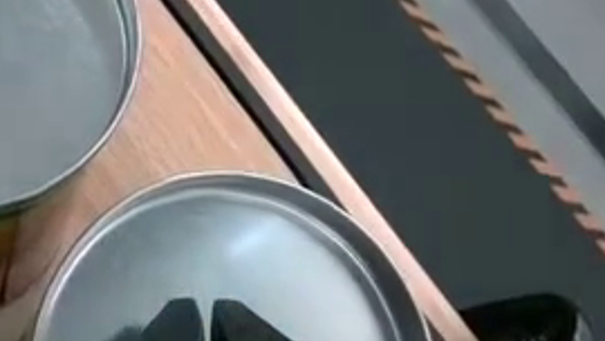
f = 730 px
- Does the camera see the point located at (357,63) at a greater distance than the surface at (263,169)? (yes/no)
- yes
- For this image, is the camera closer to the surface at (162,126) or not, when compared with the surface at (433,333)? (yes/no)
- yes
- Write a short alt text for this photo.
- Two round metal pans sit on a wooden surface, seen from above with dark gripper tips at the bottom edge.
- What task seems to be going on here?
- The gripper seems to be positioned over a round pan, perhaps to pick something up or put something in it, but the exact task isn't clear.
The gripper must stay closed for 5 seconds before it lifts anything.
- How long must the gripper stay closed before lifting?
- It must stay closed for 5 seconds.
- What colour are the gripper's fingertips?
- Black
